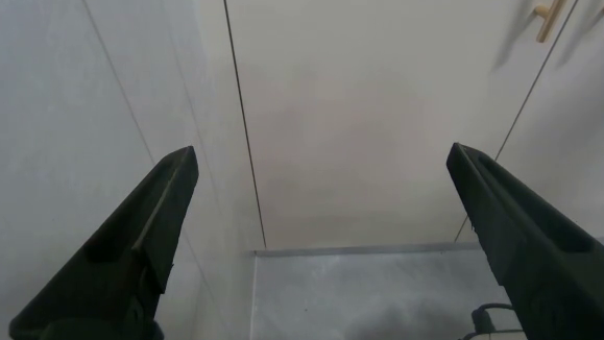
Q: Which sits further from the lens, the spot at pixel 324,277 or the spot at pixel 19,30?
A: spot at pixel 324,277
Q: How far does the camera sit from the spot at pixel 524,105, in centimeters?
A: 48.0
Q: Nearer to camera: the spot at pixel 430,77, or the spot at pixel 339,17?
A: spot at pixel 339,17
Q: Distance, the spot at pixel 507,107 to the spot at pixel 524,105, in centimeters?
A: 2.4
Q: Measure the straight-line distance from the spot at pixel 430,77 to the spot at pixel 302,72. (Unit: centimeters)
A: 16.7
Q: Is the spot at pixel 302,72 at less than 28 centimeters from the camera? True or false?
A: false
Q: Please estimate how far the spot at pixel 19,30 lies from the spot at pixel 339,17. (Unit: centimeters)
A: 31.5
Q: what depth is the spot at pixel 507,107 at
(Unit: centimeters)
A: 48.1
